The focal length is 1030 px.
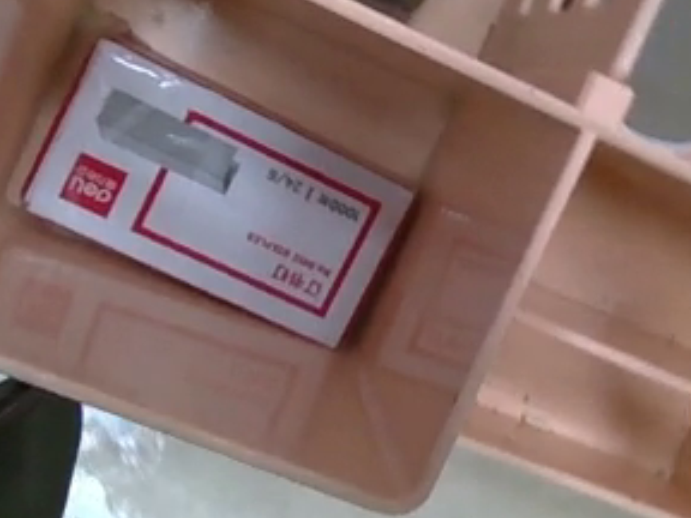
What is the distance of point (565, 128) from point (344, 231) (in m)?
0.074

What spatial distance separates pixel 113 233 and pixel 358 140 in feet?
0.178

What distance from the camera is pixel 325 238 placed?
0.213m

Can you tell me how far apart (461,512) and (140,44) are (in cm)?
12.9

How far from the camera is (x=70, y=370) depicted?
14.8cm

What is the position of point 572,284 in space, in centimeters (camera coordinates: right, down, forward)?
(5.3, 0.6, 23.5)

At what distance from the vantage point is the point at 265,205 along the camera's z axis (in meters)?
0.211

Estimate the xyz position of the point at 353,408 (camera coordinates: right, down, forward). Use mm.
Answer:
(2, 26, 185)

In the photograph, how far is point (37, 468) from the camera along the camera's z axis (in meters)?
0.138

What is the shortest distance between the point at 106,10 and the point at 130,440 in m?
0.093

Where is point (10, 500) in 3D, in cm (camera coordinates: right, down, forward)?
(-4.0, 2.9, 13.0)

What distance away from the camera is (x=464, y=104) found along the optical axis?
0.688ft

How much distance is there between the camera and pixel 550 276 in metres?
0.234

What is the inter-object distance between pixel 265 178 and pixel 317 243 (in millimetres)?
17

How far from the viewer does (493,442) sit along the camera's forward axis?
0.221 m

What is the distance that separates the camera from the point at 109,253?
0.211 metres

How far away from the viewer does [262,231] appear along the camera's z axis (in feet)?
0.696

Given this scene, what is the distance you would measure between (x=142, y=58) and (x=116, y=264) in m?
0.041
